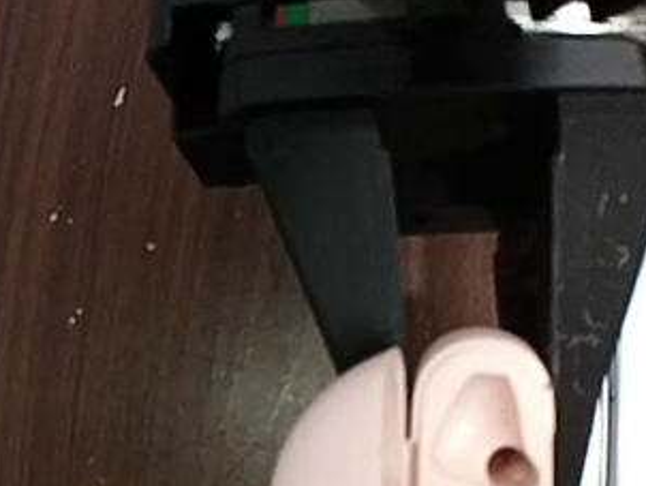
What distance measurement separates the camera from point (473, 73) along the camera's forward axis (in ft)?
0.347

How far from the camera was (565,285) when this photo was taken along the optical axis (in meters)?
0.103

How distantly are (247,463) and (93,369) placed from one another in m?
0.073

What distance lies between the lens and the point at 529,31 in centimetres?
10.8

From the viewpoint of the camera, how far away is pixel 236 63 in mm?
111

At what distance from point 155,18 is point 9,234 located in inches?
8.28

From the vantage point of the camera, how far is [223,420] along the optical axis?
0.819ft

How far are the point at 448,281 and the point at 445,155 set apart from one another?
0.451ft

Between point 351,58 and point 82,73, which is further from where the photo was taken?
point 82,73

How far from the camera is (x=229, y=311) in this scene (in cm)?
26.5

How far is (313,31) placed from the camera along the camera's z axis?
0.111 meters

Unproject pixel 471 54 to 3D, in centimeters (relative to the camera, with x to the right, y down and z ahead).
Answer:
(2.3, -2.9, 10.7)

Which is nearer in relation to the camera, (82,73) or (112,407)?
(112,407)

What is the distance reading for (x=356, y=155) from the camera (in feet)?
0.347

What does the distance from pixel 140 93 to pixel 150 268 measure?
3.34 inches

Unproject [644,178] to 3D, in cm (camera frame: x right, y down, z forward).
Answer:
(4.9, -1.1, 10.3)

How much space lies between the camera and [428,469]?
0.098 m

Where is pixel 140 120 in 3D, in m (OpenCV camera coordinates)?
(-0.078, -0.054, 0.303)

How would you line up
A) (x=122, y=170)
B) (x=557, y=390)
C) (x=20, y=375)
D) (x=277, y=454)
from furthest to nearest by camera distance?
(x=122, y=170)
(x=20, y=375)
(x=277, y=454)
(x=557, y=390)

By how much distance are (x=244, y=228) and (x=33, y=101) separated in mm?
131

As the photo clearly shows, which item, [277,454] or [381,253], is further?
[277,454]

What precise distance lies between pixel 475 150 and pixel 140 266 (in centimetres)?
18.6

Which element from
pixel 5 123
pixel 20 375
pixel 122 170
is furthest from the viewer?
pixel 5 123
